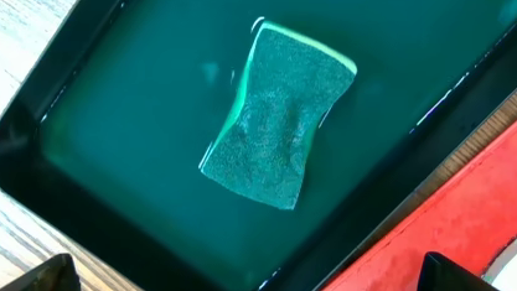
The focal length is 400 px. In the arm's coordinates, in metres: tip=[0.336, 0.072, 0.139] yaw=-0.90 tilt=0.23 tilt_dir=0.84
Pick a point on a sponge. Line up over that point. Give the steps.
Sponge: at (278, 117)
Spot straight below the gripper: (257, 142)
Error right in the picture ≈ 0.010 m
Error up in the picture ≈ 0.015 m
Picture right, in the arm's axes = (cos(yaw), sin(yaw)) = (cos(-0.90), sin(-0.90)) = (0.622, -0.783)
Picture up, in the arm's axes = (-sin(yaw), cos(yaw)) = (0.783, 0.622)
Move = error right × picture right + error up × picture up = 0.010 × (0.622, -0.783) + 0.015 × (0.783, 0.622) = (0.018, 0.001) m
Goal = tip + move = (0.336, 0.072) + (0.018, 0.001) = (0.354, 0.073) m
Length of the move = √(0.018² + 0.001²) = 0.018 m
Lined up before moving (within 0.02 m)? 0.018 < 0.02, so yes
